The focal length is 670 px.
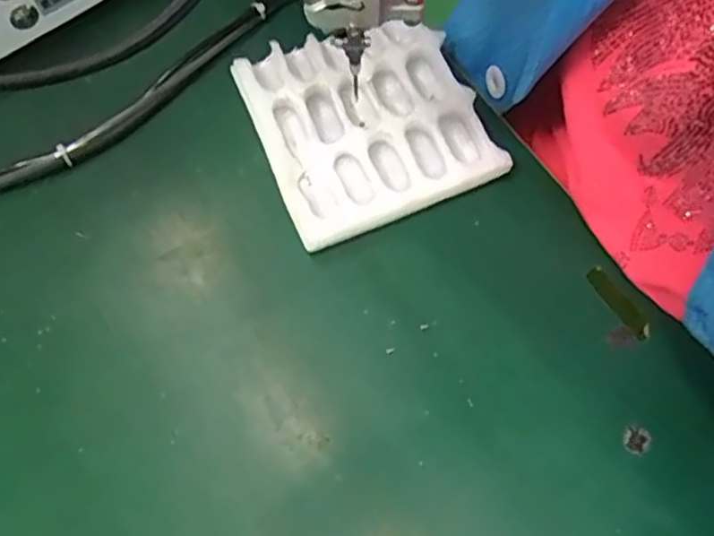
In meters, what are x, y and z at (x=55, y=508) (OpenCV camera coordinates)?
(-0.150, 0.120, 0.335)

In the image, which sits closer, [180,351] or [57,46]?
[180,351]

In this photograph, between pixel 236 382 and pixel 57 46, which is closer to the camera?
pixel 236 382

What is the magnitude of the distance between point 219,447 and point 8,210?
0.628 feet

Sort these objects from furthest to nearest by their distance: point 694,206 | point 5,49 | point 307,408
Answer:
point 5,49 → point 307,408 → point 694,206

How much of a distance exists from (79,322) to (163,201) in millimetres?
85

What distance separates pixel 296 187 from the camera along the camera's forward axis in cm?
39.7

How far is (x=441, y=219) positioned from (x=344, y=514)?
17.0 cm

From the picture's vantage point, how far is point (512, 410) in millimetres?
355

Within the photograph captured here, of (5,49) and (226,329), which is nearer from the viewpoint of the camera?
(226,329)

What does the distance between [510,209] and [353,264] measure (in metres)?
0.097

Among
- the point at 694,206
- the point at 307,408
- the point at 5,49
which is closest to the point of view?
the point at 694,206

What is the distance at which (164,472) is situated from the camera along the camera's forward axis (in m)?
0.343

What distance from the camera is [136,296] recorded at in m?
0.376

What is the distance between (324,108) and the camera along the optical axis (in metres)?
0.418

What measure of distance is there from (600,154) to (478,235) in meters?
0.079

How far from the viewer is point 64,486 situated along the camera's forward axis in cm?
34.0

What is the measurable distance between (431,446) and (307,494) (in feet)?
0.222

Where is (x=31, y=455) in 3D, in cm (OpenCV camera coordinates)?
(-16.6, 9.6, 34.3)

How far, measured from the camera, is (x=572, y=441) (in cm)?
35.1

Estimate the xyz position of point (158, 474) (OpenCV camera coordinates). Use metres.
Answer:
(-0.101, 0.105, 0.343)

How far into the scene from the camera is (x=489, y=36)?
0.393 metres

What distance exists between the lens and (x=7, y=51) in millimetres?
416
